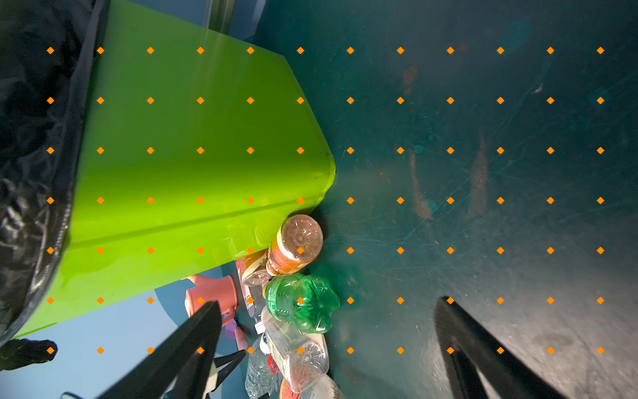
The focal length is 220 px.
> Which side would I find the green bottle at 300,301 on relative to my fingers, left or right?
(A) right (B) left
B
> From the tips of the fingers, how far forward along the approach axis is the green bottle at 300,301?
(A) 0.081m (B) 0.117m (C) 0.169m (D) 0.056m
B
